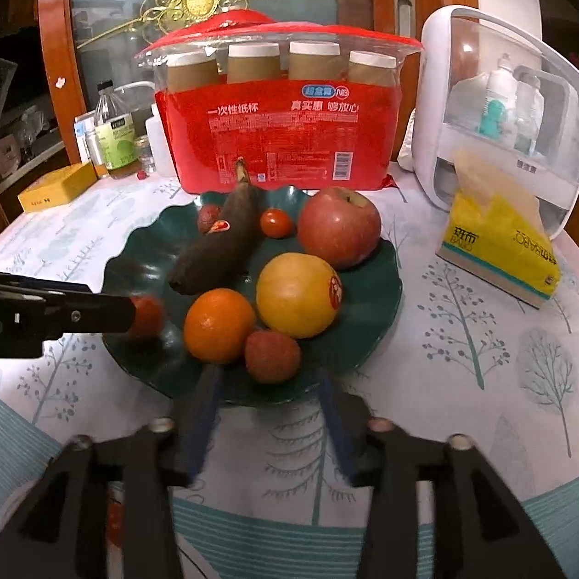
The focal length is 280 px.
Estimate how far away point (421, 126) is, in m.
0.277
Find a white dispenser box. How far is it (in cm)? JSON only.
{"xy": [468, 107], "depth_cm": 24.3}
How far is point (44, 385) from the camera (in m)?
0.166
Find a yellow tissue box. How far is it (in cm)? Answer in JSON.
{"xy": [60, 186], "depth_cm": 38.0}
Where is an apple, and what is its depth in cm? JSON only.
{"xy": [338, 227], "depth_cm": 19.2}
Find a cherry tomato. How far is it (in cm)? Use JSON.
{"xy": [277, 223], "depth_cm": 24.9}
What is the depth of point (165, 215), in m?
0.272
